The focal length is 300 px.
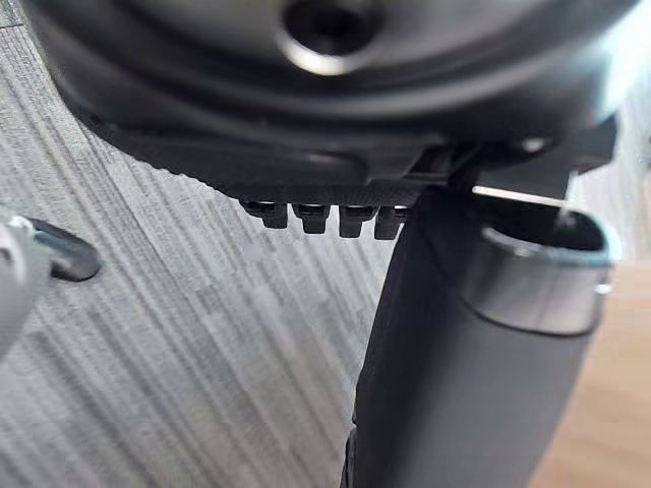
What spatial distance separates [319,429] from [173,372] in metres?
0.349

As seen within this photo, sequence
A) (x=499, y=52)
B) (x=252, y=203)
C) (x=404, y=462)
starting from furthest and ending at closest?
(x=252, y=203), (x=404, y=462), (x=499, y=52)

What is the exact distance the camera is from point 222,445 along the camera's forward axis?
0.575 metres

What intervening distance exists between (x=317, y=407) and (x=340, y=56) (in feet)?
2.452

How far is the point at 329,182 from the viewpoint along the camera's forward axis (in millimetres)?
61

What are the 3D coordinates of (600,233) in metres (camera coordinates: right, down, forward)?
(0.041, -0.004, 0.047)

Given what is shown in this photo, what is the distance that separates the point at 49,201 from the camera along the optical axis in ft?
1.470

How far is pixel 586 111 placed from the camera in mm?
43

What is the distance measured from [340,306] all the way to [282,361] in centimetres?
18.5

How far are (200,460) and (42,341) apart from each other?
0.328 metres

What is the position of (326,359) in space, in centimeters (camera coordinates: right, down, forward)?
(-2.9, 23.4, 71.0)

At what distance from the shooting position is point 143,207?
20.41 inches

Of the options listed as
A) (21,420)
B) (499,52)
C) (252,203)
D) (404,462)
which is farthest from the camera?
(21,420)

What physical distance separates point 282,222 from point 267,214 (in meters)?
0.023

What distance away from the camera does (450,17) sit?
0.034m

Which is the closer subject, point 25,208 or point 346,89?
point 346,89

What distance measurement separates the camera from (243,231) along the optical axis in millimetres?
616

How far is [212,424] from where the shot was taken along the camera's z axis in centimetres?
56.6

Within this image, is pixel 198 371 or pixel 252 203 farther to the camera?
pixel 198 371

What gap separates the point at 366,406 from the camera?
0.222 ft

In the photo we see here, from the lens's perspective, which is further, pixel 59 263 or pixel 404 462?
pixel 59 263

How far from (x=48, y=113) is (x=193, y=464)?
0.625m

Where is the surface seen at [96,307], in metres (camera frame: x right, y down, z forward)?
(-0.382, 0.075, 0.477)
